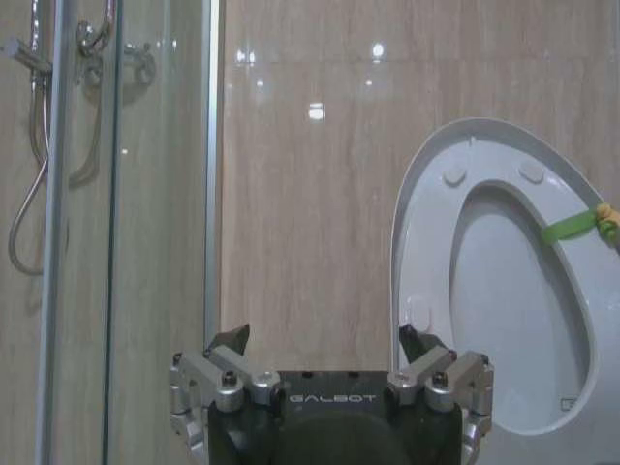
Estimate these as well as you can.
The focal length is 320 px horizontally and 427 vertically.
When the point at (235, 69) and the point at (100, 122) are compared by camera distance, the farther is the point at (235, 69).
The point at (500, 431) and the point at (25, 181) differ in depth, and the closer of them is the point at (500, 431).
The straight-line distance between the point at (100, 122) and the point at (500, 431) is 64.9 cm.
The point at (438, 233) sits 54.0 cm from the camera.
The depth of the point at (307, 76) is 89.0 cm.
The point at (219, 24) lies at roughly 88.2 cm from the camera.
